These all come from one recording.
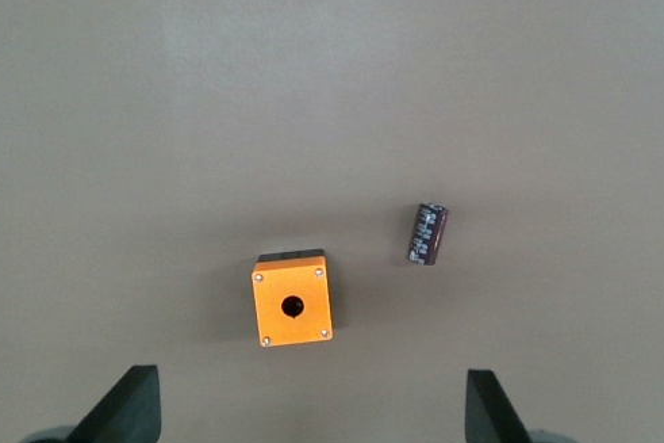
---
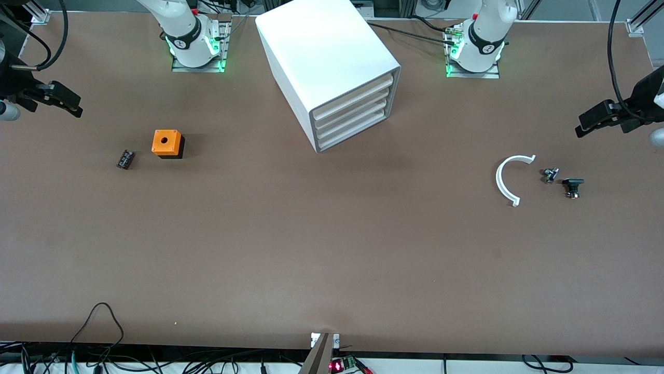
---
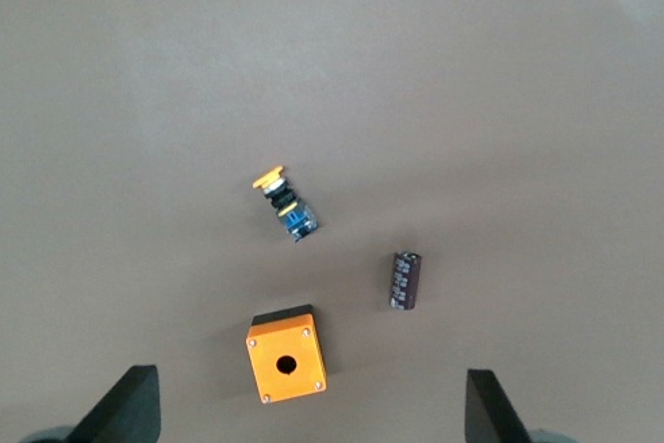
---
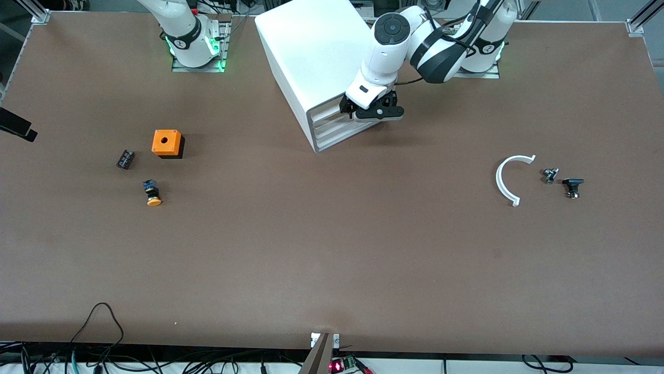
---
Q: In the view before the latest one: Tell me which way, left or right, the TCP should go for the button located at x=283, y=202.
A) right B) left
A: B
